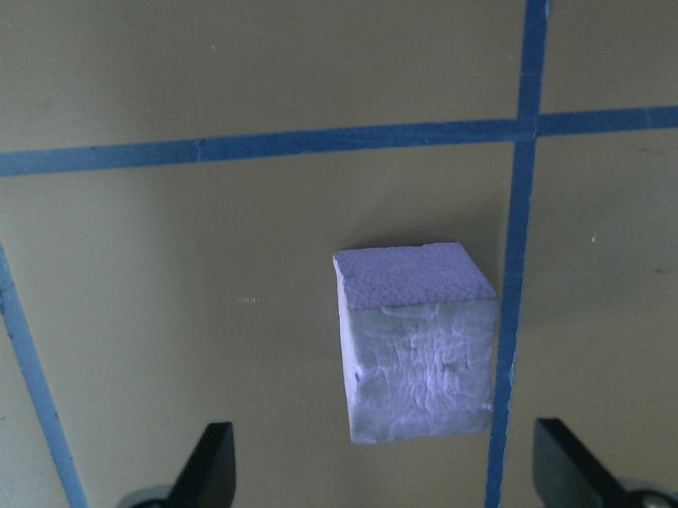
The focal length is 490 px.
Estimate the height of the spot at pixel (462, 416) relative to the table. It's 6.1 centimeters up.
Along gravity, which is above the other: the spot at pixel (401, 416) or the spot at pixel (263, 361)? It's the spot at pixel (401, 416).
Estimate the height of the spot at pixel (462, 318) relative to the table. Its height is 6.0 centimeters.
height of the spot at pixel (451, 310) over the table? It's 6.0 centimeters up.
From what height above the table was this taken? It's 21.6 centimeters up.
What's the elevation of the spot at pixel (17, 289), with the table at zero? It's 0.0 centimeters up.
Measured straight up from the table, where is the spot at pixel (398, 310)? Its height is 6.0 centimeters.
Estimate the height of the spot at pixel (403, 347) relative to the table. It's 6.1 centimeters up.
